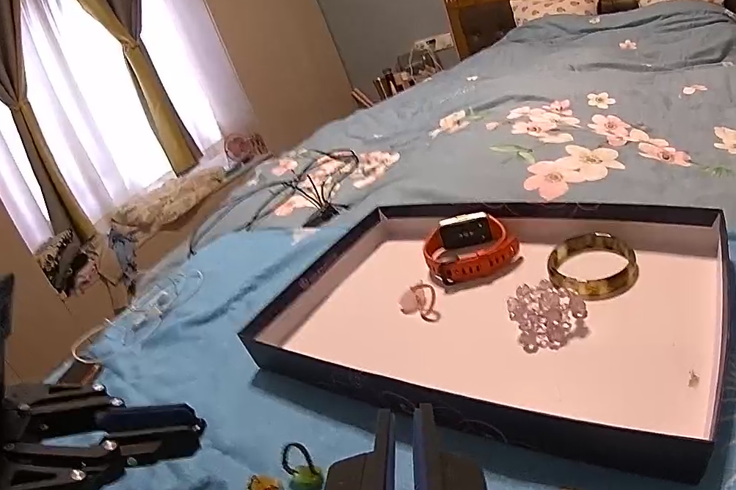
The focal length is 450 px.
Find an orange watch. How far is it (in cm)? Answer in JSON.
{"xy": [484, 229], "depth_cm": 34.9}
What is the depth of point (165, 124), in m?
2.213
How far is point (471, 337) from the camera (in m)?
0.276
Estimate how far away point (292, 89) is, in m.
2.525
